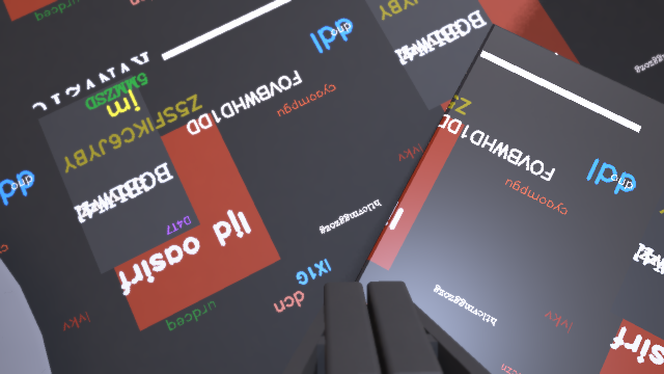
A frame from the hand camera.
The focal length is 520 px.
Which is the shorter reach from the fingertips, the spot at (601, 63) or the spot at (188, 305)?
A. the spot at (601, 63)
B. the spot at (188, 305)
-> B
Which way, and how far, should the hand shift sideways to be centered on the spot at (613, 78)?
A. 11 centimeters to the right
B. 11 centimeters to the left
-> A
What's the approach distance from the fingertips to the spot at (613, 78)?
A. 2 centimeters
B. 11 centimeters
C. 5 centimeters
D. 22 centimeters
-> B
